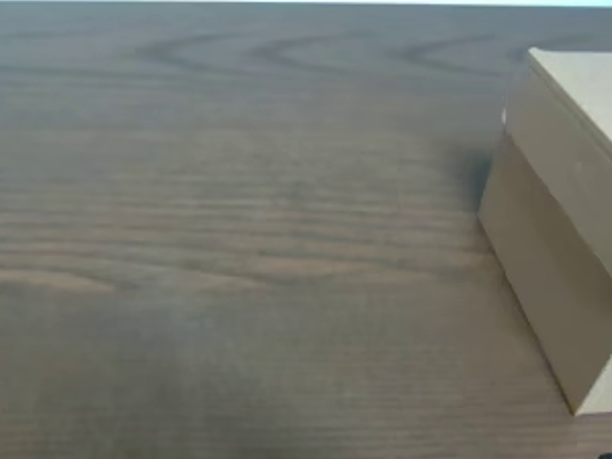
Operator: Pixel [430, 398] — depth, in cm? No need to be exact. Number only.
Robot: 28
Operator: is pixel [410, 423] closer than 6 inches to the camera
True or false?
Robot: False
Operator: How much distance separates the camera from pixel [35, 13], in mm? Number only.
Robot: 544
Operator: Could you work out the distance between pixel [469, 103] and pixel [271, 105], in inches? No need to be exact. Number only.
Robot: 6
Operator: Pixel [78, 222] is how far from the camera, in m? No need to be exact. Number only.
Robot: 0.35
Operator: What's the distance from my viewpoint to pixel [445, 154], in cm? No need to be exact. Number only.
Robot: 43
